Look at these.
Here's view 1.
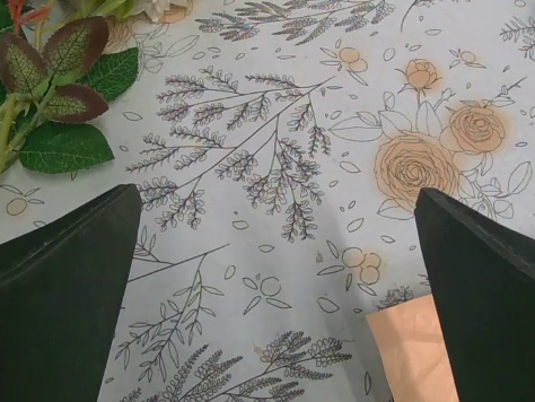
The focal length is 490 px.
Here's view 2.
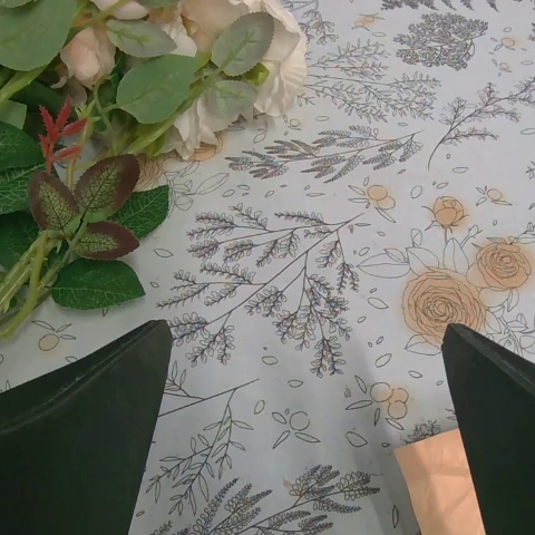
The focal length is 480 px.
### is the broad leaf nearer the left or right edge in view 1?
left

